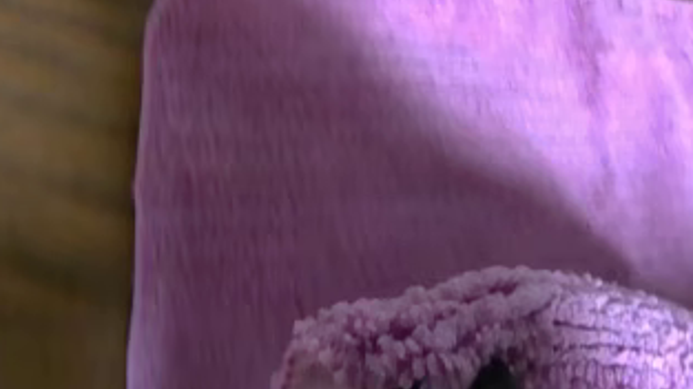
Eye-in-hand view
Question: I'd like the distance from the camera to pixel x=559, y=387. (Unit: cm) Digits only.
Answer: 10.5

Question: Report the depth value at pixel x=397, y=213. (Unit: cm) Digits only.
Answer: 19.9

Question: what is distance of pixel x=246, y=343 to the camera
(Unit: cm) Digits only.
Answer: 17.5

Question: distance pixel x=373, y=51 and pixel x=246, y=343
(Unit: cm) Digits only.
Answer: 8.6

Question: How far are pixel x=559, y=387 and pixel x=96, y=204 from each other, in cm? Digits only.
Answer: 11.1

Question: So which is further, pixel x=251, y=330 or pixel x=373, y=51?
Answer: pixel x=373, y=51

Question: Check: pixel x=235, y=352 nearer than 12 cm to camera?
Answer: Nope.

